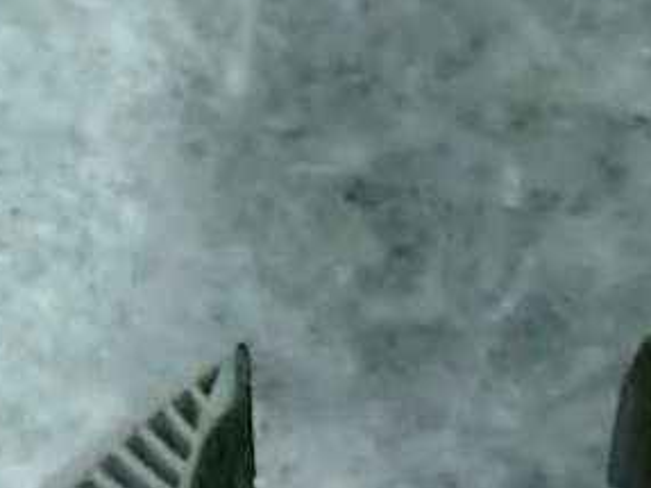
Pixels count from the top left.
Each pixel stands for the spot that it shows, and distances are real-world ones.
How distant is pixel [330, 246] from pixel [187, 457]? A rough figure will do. Approximately 0.03 meters.
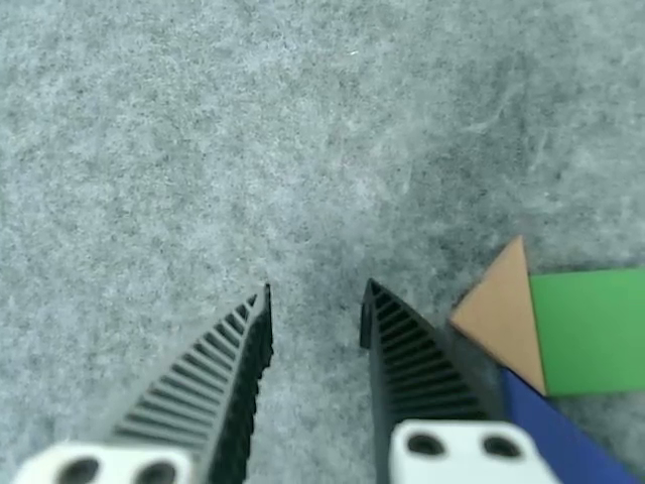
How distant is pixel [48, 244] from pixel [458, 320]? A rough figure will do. Approximately 0.15 meters.
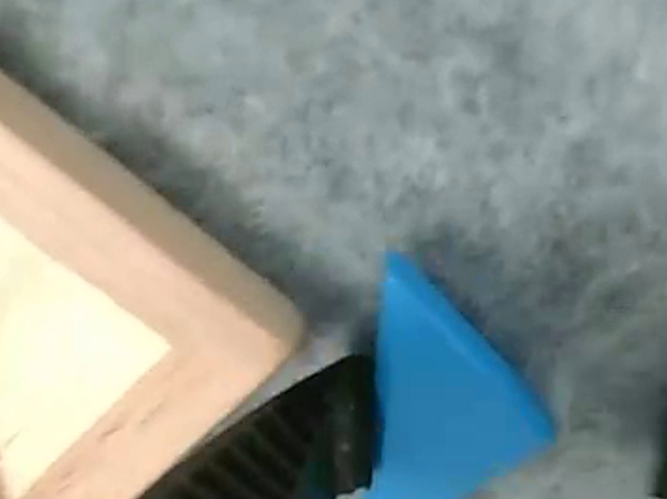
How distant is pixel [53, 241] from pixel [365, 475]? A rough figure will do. Approximately 0.05 meters.
